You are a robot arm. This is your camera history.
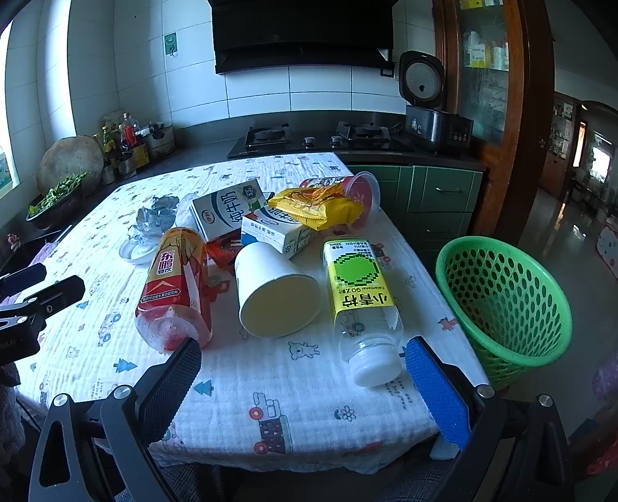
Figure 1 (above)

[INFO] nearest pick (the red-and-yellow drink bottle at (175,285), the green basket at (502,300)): red-and-yellow drink bottle
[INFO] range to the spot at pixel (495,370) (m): 0.238
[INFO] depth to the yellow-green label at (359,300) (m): 0.205
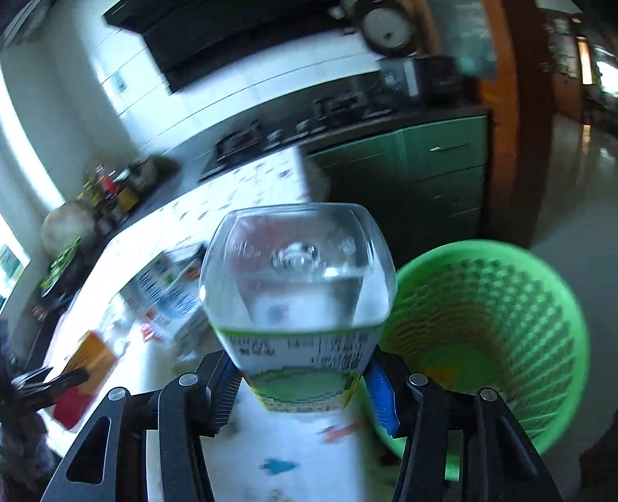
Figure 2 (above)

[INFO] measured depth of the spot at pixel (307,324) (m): 0.063
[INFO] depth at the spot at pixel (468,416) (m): 0.057
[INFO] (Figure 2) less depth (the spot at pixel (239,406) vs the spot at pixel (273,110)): spot at pixel (239,406)
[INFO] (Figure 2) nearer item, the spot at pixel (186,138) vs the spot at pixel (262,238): spot at pixel (262,238)
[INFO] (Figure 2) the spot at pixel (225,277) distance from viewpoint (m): 0.067
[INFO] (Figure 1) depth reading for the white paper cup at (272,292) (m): 0.201
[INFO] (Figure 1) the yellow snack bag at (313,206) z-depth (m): 0.277
